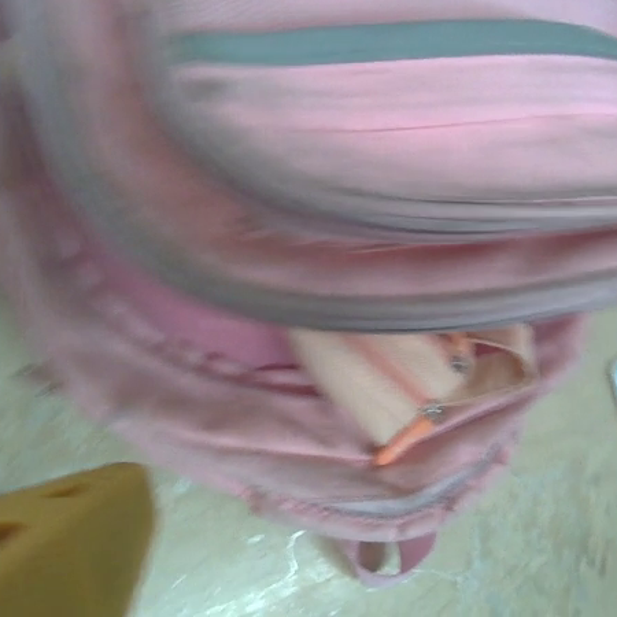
Wrist-cam up/down from the gripper axis toward the pink strap at (413, 555) - down
the pink strap at (413, 555) z distance from camera - 296 mm
the pink strap at (413, 555) left/right from fingers - 11 mm to the right
